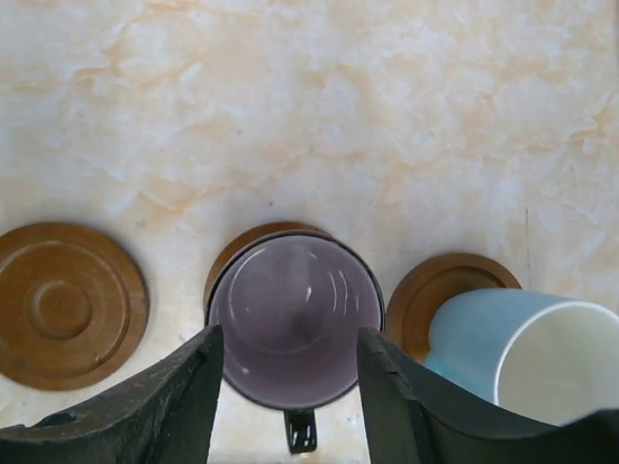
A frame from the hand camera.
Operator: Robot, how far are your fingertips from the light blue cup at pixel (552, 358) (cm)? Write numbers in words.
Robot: twenty centimetres
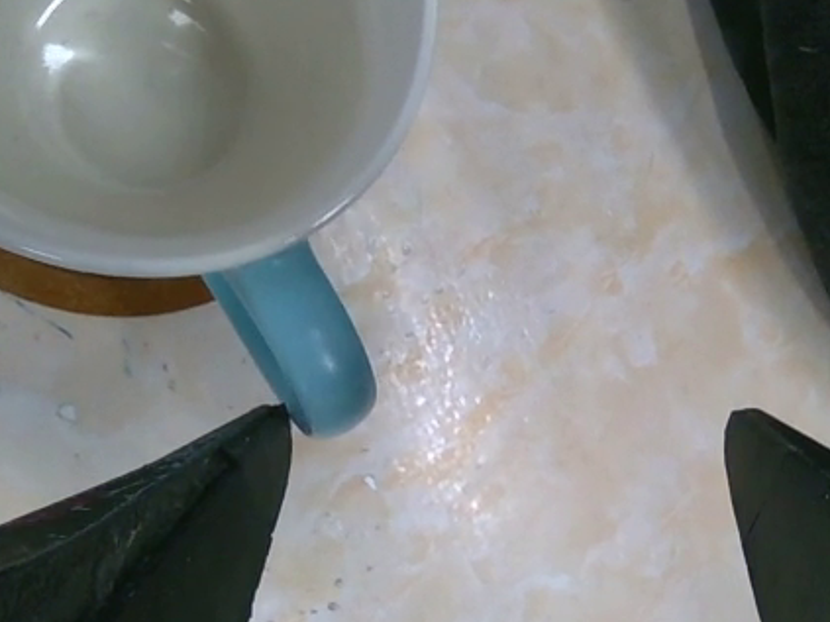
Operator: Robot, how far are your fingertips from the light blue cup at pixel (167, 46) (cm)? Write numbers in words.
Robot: fourteen centimetres
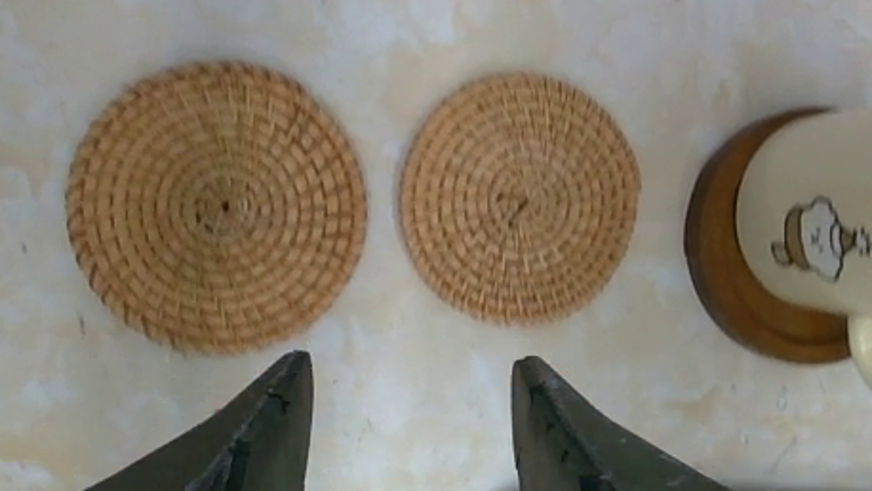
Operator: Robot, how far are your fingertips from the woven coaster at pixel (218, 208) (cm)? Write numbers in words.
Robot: fifteen centimetres
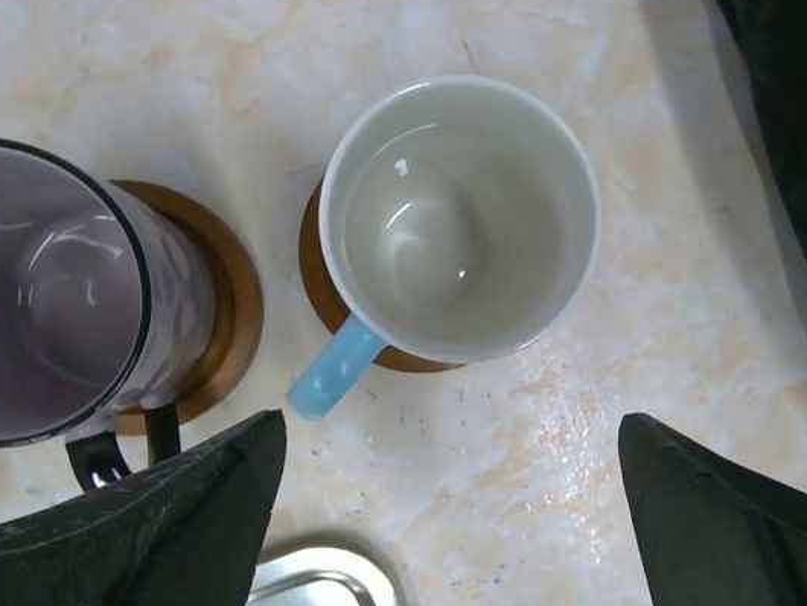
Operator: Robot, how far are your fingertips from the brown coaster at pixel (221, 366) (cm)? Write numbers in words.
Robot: fifteen centimetres
